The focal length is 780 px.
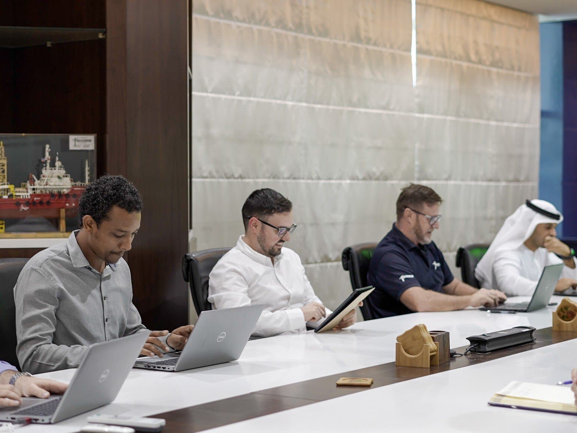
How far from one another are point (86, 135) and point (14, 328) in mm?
1300

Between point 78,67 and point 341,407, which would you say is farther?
point 78,67

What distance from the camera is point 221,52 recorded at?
5028mm

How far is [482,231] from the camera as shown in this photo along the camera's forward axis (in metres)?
7.02

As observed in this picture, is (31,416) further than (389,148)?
No

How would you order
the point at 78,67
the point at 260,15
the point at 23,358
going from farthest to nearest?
the point at 260,15
the point at 78,67
the point at 23,358

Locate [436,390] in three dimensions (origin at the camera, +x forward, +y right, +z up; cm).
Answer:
(209, 39, -46)

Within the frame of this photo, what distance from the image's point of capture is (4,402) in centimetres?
177

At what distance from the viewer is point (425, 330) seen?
2410 mm

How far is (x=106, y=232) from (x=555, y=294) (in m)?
2.79

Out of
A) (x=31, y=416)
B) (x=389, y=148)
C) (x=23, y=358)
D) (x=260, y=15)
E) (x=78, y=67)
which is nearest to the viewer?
(x=31, y=416)

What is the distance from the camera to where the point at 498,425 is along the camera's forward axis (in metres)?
1.74

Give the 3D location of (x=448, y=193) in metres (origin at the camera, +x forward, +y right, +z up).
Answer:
(6.70, 1.38, 0.20)

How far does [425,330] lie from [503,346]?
0.44 metres

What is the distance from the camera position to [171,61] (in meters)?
3.73

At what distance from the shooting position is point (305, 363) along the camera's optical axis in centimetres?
247

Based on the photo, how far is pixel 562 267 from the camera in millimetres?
3942

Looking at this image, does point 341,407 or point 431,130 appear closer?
point 341,407

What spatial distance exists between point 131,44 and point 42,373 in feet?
5.88

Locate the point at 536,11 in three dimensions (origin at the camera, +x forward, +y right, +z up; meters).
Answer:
(7.20, 2.29, 1.89)

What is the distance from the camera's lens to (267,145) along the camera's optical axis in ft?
17.5

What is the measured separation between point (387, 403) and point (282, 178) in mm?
3592

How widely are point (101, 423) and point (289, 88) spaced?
157 inches
